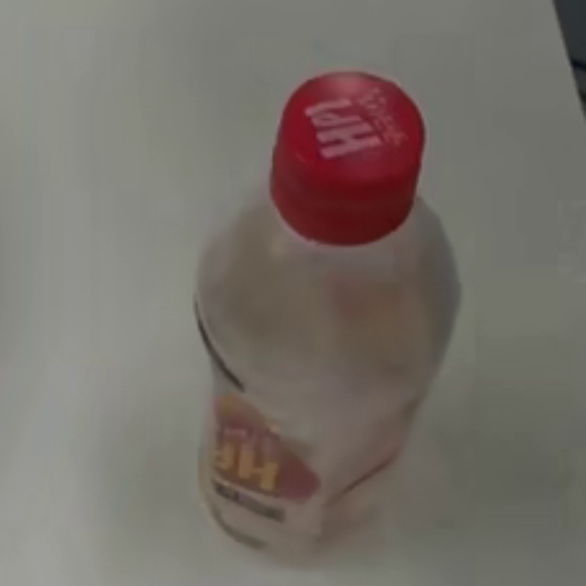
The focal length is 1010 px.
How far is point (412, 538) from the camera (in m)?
0.370
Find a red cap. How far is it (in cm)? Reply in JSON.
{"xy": [348, 158], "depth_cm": 20.2}
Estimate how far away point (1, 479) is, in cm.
37.7
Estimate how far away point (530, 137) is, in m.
0.481
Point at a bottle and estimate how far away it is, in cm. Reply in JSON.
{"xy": [322, 322], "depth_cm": 22.9}
